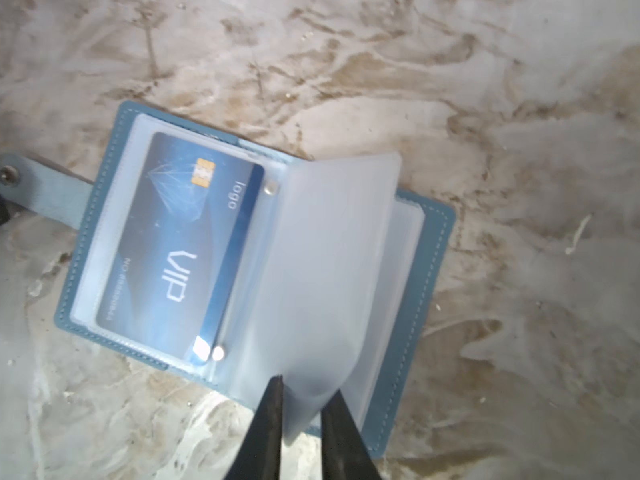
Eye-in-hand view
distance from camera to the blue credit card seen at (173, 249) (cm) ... 11.4
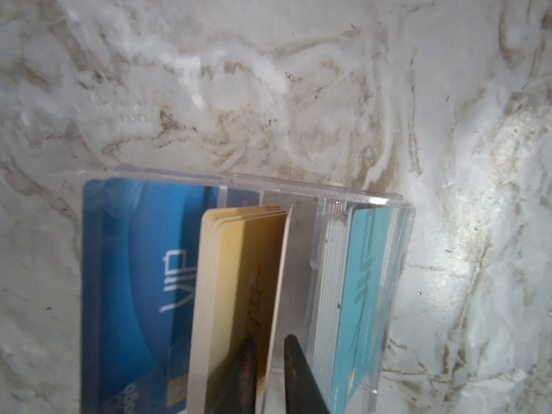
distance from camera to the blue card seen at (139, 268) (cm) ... 7.5
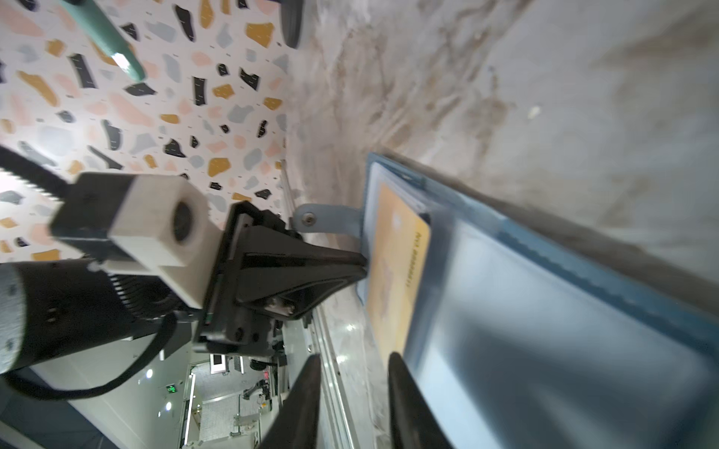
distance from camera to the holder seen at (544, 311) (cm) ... 6.7
